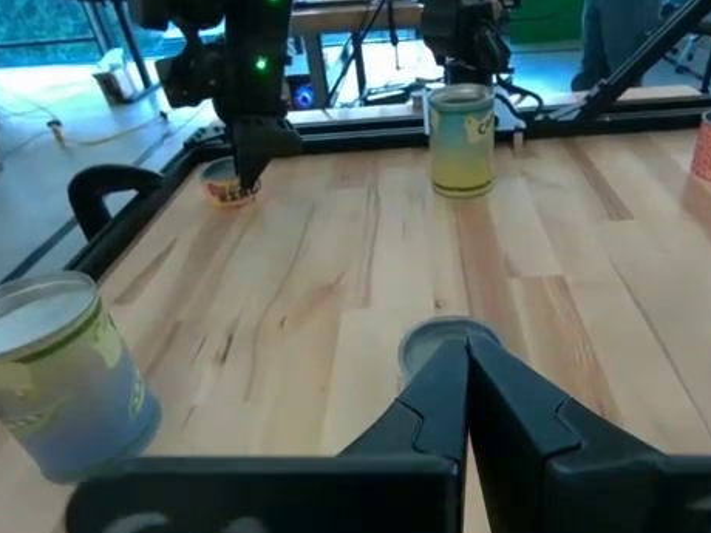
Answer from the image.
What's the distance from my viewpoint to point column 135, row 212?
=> Approx. 54.9 cm.
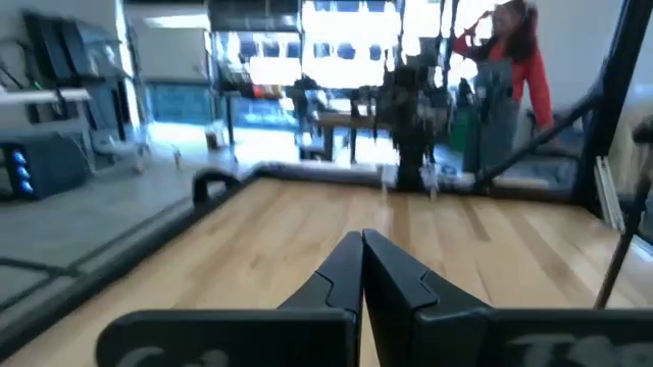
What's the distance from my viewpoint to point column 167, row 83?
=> Approx. 425.8 cm.
